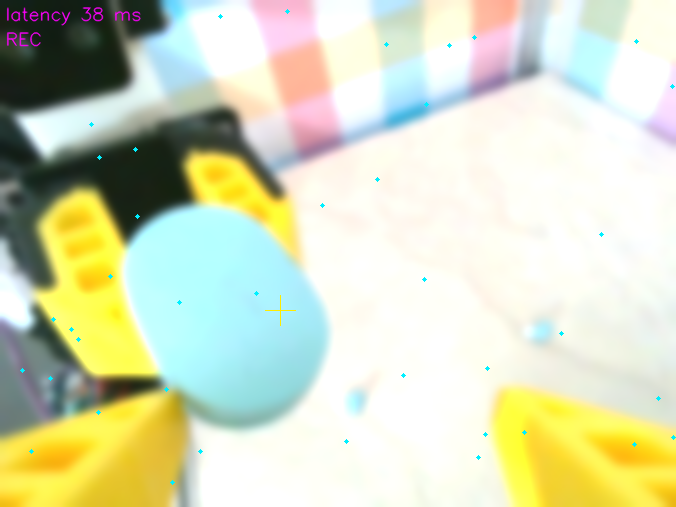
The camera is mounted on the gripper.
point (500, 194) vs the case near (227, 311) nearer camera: The case near (227, 311)
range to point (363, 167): 66 cm
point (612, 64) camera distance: 62 cm
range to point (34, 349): 57 cm
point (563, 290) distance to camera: 45 cm
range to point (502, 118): 67 cm
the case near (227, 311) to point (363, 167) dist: 59 cm
